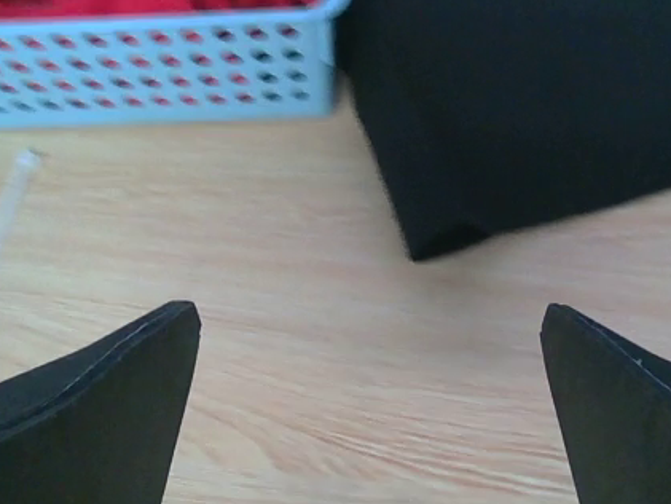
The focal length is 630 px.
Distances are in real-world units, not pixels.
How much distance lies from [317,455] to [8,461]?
0.202m

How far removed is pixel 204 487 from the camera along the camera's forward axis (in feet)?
0.876

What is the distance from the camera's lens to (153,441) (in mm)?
124

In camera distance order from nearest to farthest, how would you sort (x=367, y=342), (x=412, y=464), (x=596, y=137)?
(x=412, y=464), (x=367, y=342), (x=596, y=137)

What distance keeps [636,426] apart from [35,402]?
8.7 centimetres

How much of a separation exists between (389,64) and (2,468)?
26.2cm

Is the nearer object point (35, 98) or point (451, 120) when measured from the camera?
point (451, 120)

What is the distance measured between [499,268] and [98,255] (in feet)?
0.661

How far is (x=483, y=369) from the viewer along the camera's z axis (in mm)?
279

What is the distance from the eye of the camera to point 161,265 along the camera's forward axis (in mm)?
317

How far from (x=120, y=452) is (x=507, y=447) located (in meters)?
0.196

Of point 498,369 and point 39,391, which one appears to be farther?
point 498,369

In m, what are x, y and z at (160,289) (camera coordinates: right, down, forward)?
(-0.084, 0.018, 0.310)

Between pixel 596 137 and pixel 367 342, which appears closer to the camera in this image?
pixel 367 342

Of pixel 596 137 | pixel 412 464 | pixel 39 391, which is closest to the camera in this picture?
pixel 39 391

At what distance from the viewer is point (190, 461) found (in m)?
0.272

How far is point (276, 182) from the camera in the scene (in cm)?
33.3

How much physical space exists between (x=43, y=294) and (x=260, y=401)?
4.84 inches

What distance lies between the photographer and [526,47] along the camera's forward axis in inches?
12.66

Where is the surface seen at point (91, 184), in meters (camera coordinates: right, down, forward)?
(-0.129, -0.036, 0.342)

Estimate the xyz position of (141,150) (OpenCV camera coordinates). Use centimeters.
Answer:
(-10.6, -5.6, 34.9)

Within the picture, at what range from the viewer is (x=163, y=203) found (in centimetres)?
33.3

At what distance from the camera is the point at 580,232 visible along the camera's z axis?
306 mm
